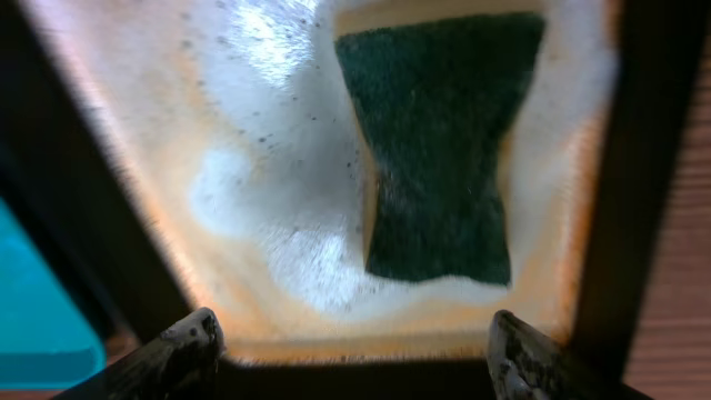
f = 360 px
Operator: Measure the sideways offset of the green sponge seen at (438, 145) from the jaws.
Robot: It comes to 2.7 centimeters to the right.
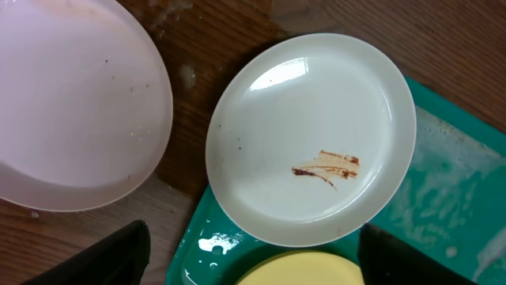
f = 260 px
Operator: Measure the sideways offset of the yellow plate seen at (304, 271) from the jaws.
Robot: It comes to 5.4 centimeters to the right.
